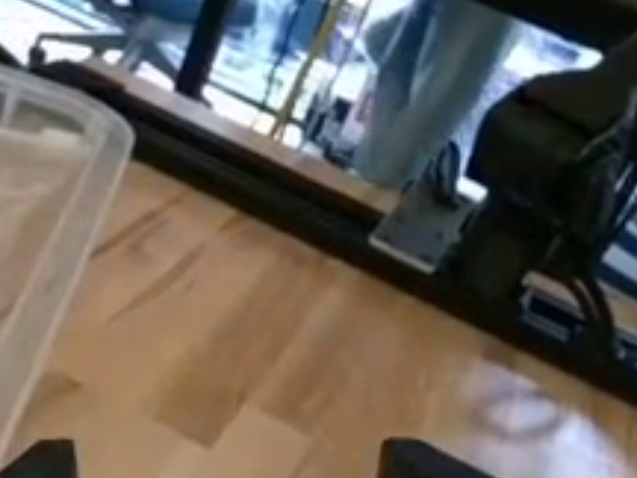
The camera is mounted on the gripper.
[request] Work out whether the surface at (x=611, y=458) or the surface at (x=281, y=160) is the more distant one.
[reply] The surface at (x=281, y=160)
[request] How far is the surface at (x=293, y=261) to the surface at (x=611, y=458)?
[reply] Approx. 9.4 in
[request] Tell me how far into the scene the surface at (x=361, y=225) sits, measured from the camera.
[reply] Approx. 29.4 in
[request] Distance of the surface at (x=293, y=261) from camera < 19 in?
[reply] No
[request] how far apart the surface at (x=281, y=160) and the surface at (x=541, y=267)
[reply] Approx. 8.6 in
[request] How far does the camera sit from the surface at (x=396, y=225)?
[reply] Approx. 29.1 in
